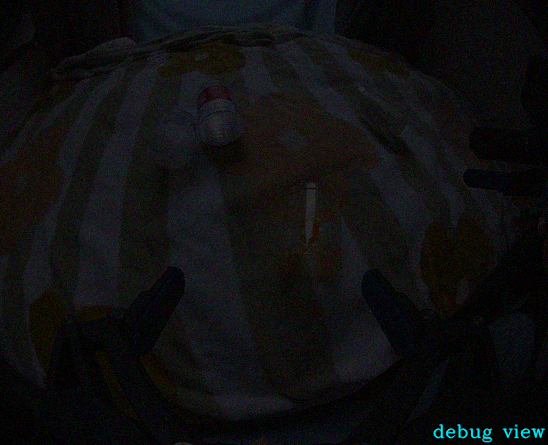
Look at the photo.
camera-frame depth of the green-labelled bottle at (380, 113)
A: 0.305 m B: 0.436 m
A
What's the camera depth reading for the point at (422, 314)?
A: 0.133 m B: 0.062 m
B
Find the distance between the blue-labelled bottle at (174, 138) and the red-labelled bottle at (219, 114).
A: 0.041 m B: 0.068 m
B
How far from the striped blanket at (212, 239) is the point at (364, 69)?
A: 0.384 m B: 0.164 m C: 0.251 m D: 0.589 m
D
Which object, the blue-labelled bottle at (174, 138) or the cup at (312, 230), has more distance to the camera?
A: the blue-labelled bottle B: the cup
A
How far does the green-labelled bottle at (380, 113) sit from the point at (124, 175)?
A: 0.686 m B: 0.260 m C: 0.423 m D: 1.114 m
C
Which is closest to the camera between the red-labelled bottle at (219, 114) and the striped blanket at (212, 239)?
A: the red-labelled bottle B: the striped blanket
B
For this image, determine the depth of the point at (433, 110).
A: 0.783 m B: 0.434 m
B
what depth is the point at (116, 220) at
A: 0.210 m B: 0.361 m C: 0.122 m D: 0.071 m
A
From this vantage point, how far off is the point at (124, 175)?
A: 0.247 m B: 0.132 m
A
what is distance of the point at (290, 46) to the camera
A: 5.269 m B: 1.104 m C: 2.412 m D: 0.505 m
D
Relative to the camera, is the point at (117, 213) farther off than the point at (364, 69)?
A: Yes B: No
B
